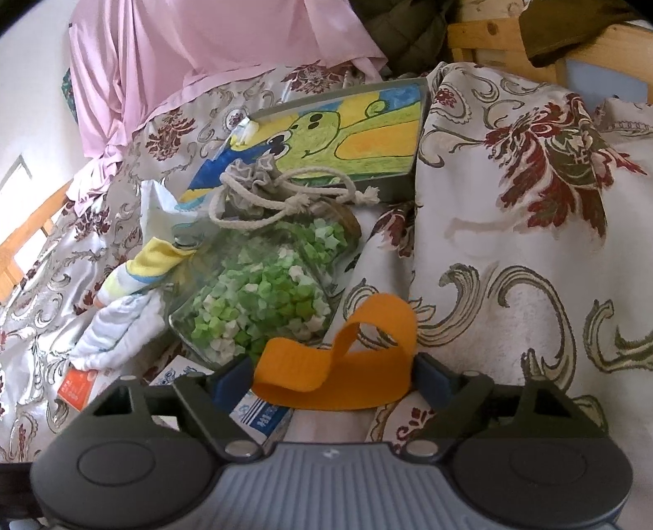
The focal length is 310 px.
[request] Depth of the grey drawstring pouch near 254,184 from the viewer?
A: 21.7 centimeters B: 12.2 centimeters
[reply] A
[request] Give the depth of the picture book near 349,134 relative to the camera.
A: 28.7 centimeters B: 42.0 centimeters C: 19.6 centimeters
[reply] B
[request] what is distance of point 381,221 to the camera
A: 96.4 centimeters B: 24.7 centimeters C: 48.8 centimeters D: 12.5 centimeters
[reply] B
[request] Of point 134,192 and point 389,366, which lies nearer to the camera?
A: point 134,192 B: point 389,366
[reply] B
